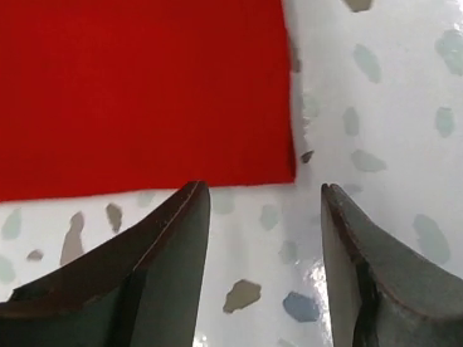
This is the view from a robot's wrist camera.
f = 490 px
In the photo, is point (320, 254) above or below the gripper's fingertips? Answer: Below.
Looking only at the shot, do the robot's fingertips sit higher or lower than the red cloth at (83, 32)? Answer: Lower.
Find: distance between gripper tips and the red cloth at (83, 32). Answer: ~4.9 in.
